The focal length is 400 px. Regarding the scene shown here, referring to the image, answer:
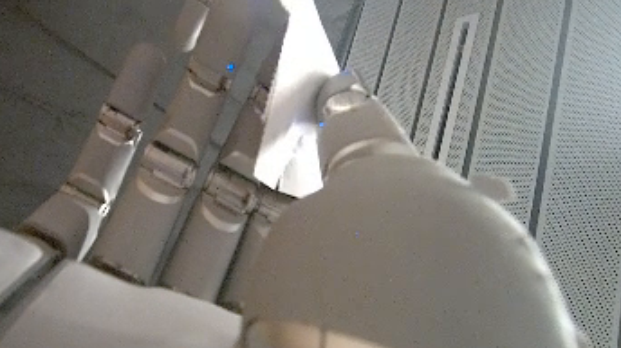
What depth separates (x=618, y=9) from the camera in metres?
1.707

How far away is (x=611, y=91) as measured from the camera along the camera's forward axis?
1556 millimetres

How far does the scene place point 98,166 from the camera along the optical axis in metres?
0.109

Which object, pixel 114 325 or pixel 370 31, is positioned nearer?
pixel 114 325

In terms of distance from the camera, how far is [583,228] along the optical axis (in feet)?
4.438

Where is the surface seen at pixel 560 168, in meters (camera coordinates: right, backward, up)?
(0.736, -1.473, 0.009)

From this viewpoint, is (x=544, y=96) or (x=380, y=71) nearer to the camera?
(x=544, y=96)

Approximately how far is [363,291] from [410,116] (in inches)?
68.91

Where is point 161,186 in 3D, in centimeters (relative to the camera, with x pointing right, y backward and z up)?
(-4.1, -10.5, -0.3)

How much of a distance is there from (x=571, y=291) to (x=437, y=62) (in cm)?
95.4

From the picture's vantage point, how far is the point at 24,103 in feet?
1.411

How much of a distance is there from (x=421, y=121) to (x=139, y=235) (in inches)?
67.16

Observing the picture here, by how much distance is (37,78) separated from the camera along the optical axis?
1.454ft

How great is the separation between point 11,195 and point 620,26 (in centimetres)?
190.4

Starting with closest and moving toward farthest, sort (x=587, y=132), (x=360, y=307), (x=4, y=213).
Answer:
1. (x=360, y=307)
2. (x=4, y=213)
3. (x=587, y=132)

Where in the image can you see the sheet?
[304,27]

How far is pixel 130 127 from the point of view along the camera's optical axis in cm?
11.9

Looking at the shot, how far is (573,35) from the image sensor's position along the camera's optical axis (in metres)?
1.717
